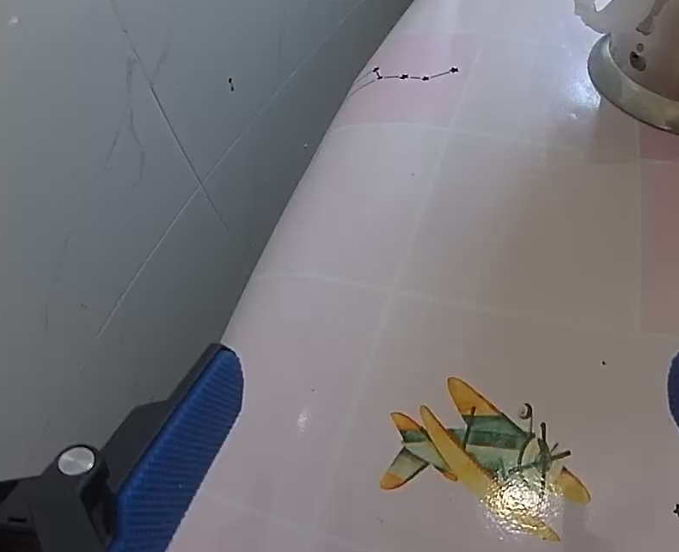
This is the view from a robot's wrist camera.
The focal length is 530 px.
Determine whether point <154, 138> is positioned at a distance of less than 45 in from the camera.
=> yes
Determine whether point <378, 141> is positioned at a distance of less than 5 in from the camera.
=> no
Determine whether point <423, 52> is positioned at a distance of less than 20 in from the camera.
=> yes
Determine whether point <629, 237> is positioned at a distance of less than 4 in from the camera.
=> no
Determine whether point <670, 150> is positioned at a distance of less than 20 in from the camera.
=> yes
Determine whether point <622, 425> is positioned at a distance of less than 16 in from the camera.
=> yes
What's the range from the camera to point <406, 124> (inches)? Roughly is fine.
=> approximately 11 in
